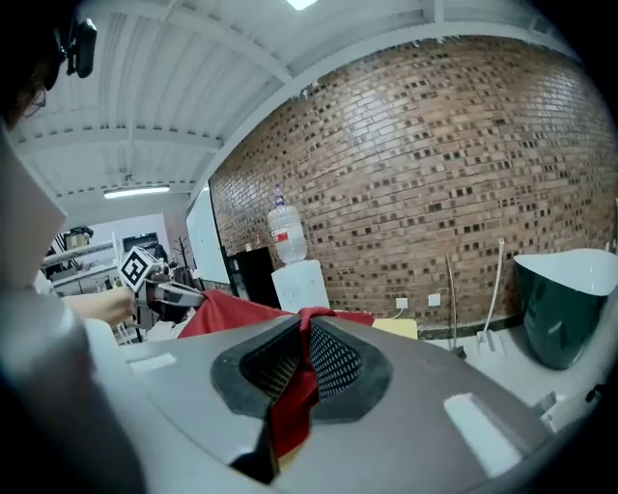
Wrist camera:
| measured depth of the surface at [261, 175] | 152.0 centimeters |
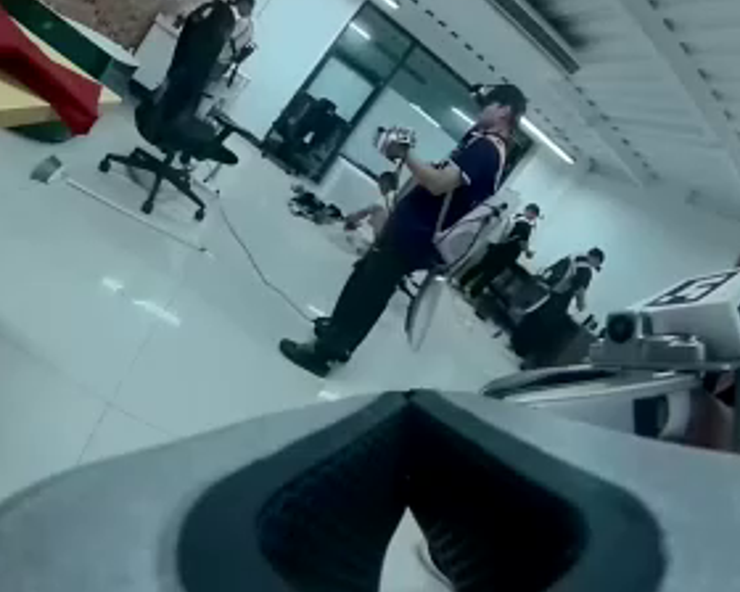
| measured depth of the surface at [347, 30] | 399.6 centimeters |
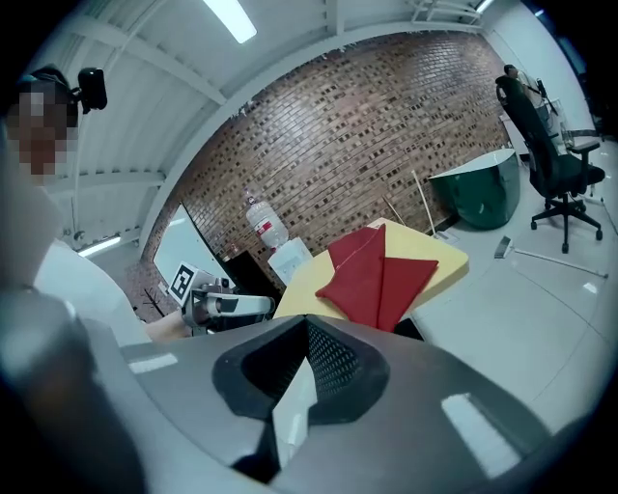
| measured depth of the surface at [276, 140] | 132.5 centimeters |
